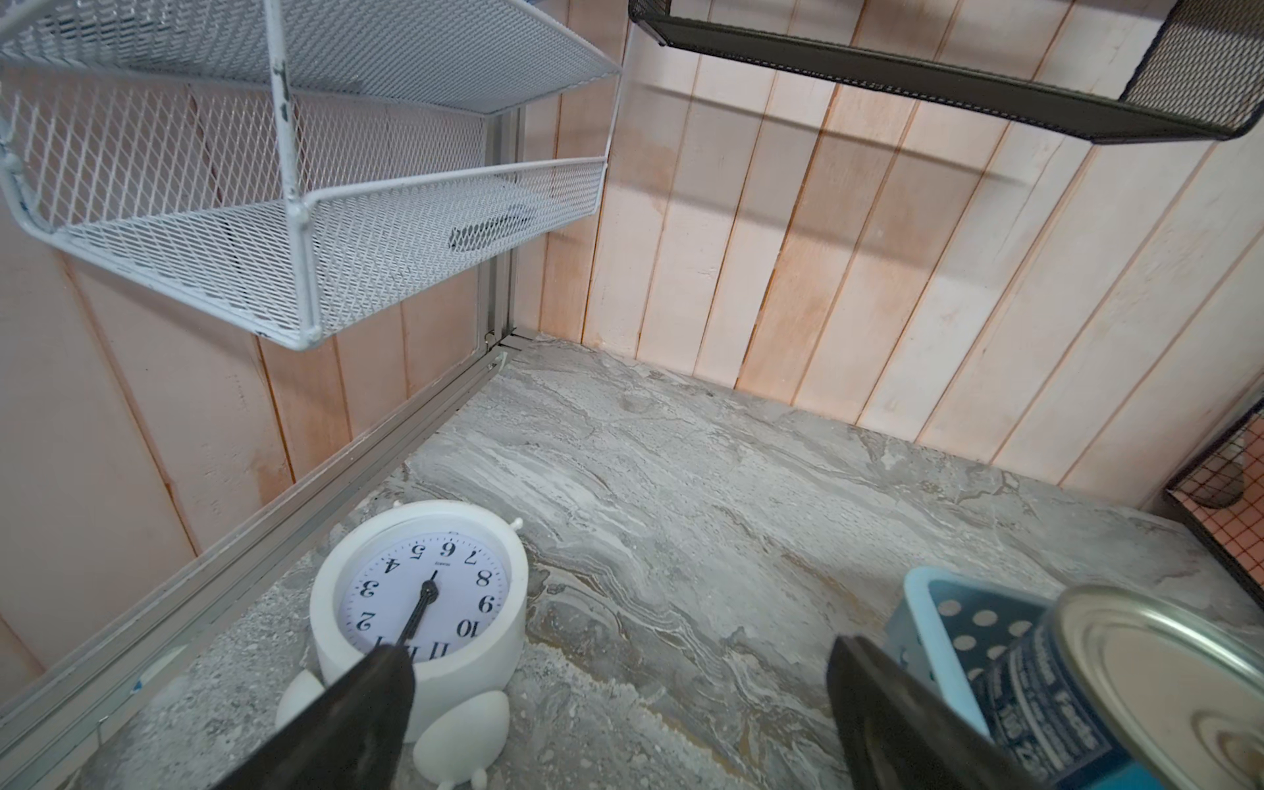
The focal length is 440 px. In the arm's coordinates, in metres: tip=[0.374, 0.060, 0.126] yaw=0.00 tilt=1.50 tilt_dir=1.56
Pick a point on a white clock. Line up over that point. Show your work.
White clock: at (410, 591)
Going straight down, the gripper lands: below the picture
Gap right in the picture ≈ -0.079 m
Gap up in the picture ≈ 0.070 m
Picture right, in the arm's axes = (cos(yaw), sin(yaw)) = (cos(0.00), sin(0.00)) = (1.000, 0.000)
Picture up, in the arm's axes = (-sin(yaw), cos(yaw)) = (0.000, 1.000)
Move = gap right × picture right + gap up × picture up = -0.079 × (1.000, 0.000) + 0.070 × (0.000, 1.000) = (-0.079, 0.070) m
Goal = tip + move = (0.374, 0.060) + (-0.079, 0.070) = (0.295, 0.130) m
Distance to move = √((-0.079)² + 0.070²) = 0.106 m
Already lined up (within 0.02 m)? 0.106 ≥ 0.02, so no
